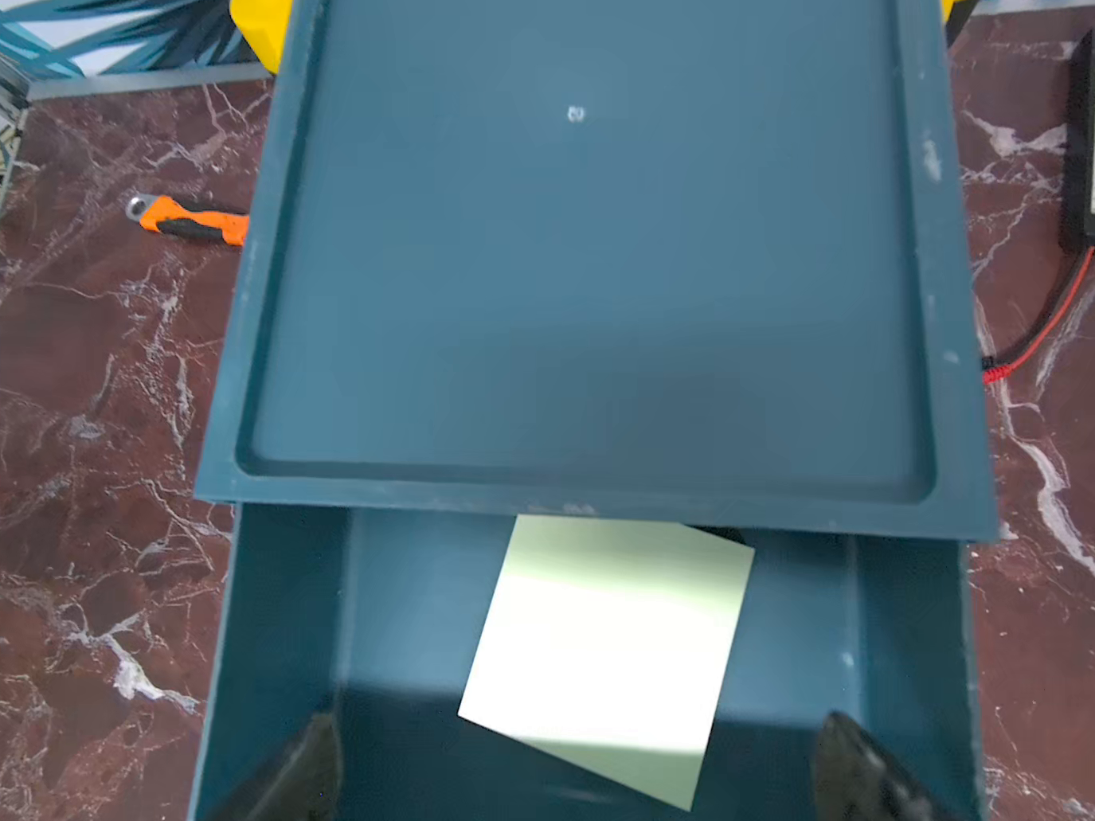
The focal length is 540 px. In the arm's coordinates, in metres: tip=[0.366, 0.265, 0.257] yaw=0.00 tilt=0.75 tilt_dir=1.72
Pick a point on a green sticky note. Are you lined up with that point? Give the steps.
Green sticky note: at (615, 603)
Where the gripper would land if it went straight down: (607, 684)
Offset right in the picture ≈ 0.003 m
Offset up in the picture ≈ 0.022 m
Picture right, in the arm's axes = (cos(yaw), sin(yaw)) = (cos(0.00), sin(0.00)) = (1.000, 0.000)
Picture up, in the arm's axes = (-sin(yaw), cos(yaw)) = (0.000, 1.000)
Move = offset right · picture right + offset up · picture up = 0.003 · (1.000, 0.000) + 0.022 · (0.000, 1.000) = (0.003, 0.022) m
New position = tip + move = (0.366, 0.265) + (0.003, 0.022) = (0.369, 0.287) m
Length of the move = √(0.003² + 0.022²) = 0.022 m
Lined up (within 0.02 m)? 0.022 ≥ 0.02, so no
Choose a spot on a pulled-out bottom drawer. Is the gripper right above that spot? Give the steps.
Pulled-out bottom drawer: at (361, 592)
Where the gripper would land if it went straight down: (607, 684)
Offset right in the picture ≈ -0.092 m
Offset up in the picture ≈ 0.024 m
Picture right, in the arm's axes = (cos(yaw), sin(yaw)) = (cos(0.00), sin(0.00)) = (1.000, 0.000)
Picture up, in the arm's axes = (-sin(yaw), cos(yaw)) = (0.000, 1.000)
Move = offset right · picture right + offset up · picture up = -0.092 · (1.000, 0.000) + 0.024 · (0.000, 1.000) = (-0.092, 0.024) m
New position = tip + move = (0.366, 0.265) + (-0.092, 0.024) = (0.274, 0.289) m
Length of the move = √((-0.092)² + 0.024²) = 0.095 m
Lined up (within 0.02 m)? 0.095 ≥ 0.02, so no
